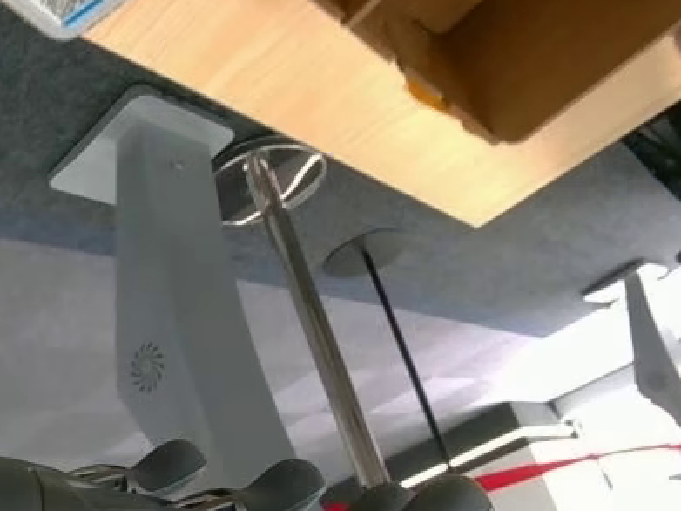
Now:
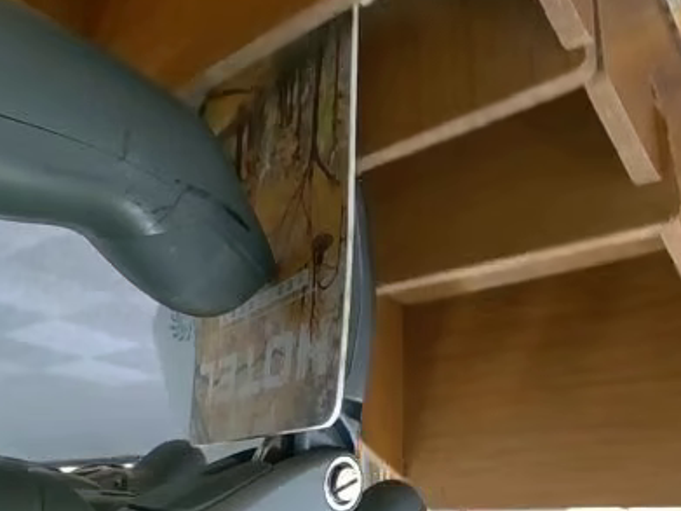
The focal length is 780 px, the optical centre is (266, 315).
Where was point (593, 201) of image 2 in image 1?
out of view
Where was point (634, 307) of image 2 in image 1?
out of view
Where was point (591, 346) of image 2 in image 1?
out of view
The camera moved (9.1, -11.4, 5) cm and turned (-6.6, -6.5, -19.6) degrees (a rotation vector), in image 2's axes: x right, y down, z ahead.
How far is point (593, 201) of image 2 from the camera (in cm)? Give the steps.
Same point in image 1: out of view, so can't triangulate
Estimated depth ≈ 12.9 cm
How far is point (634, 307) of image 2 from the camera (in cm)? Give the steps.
Same point in image 1: out of view, so can't triangulate
Estimated depth ≈ 20.3 cm
